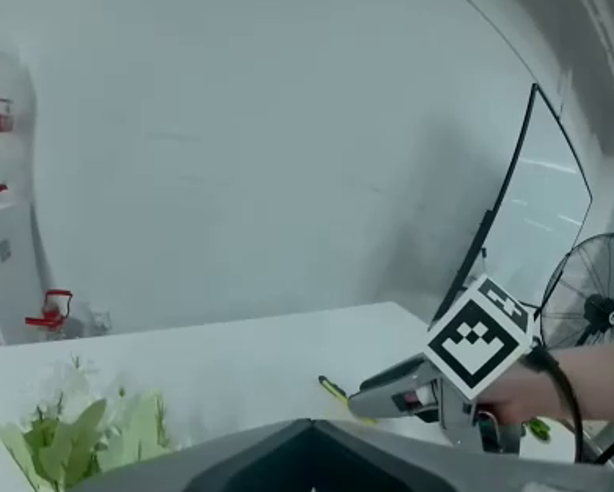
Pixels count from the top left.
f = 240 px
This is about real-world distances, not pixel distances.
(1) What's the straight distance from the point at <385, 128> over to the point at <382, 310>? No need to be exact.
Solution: I get 68 cm.
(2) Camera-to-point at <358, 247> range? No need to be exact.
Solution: I'd estimate 99 cm.
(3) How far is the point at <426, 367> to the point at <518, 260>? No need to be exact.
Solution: They're about 115 cm apart.
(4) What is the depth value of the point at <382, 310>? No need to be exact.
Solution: Roughly 59 cm.
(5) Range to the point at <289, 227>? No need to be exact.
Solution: 88 cm or so.
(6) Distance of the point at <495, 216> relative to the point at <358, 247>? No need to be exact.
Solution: 54 cm or so.
